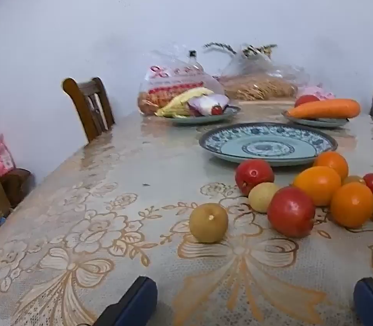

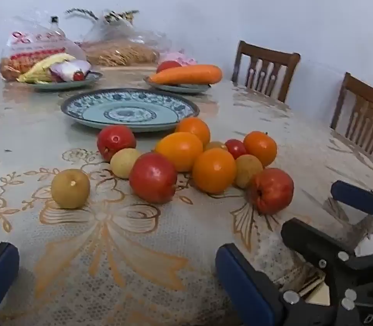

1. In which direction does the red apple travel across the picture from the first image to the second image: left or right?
left
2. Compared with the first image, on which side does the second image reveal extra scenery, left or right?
right
